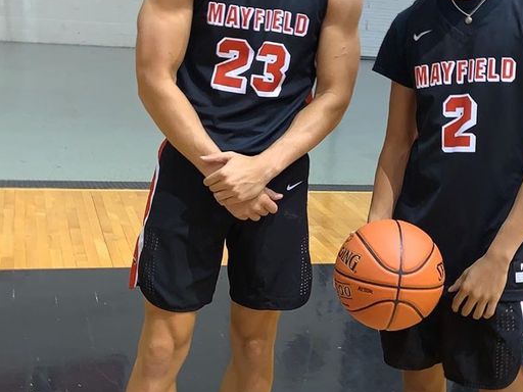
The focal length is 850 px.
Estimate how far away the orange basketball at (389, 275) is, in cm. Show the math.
Edges: (391, 219), (391, 332)
Actual size ≈ 24.1 cm
Size in pixels = 332 - 219 = 113 px
Depth = focal length * actual size / size in pixels = 850 * 24.1 / 113 = 181.3 cm
